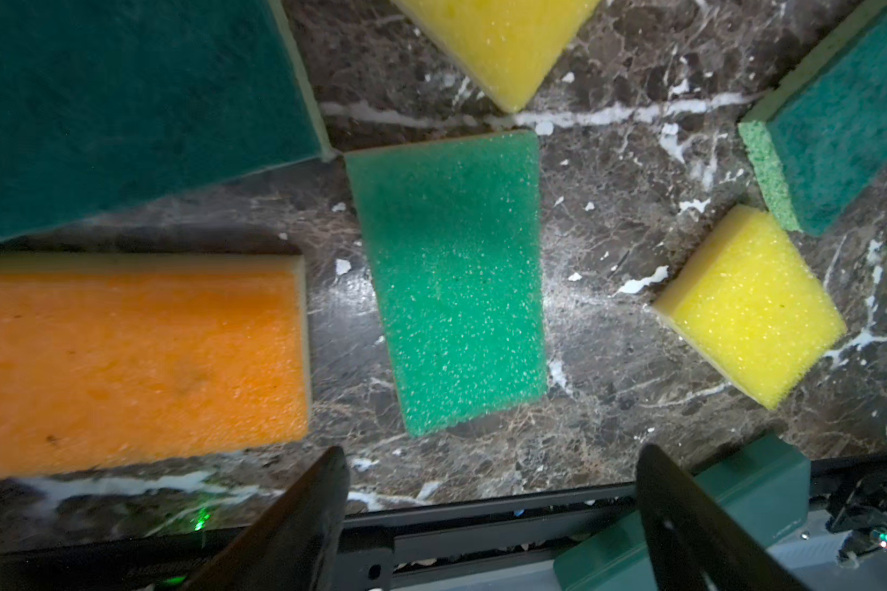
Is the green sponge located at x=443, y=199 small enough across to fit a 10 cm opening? Yes
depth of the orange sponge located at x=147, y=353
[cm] 12.1 cm
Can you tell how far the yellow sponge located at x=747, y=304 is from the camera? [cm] 19.4 cm
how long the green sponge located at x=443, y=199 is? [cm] 11.5 cm
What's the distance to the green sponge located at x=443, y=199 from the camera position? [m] 0.134 m
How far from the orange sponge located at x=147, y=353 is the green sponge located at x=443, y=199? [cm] 11.1 cm
